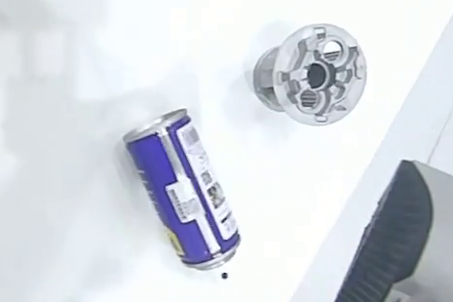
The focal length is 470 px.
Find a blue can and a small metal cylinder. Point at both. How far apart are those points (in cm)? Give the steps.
Blue can: at (167, 149), depth ≈ 27.9 cm
Small metal cylinder: at (314, 78), depth ≈ 26.2 cm
Gap in the image plane ≈ 9.2 cm
Depth gap = 27.9 - 26.2 = 1.7 cm
Distance = √(gap in the image plane² + depth gap²) = √(9.2² + 1.7²) = 9.4 cm
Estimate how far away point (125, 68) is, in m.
0.305
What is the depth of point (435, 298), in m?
0.080
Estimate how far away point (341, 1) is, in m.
0.316
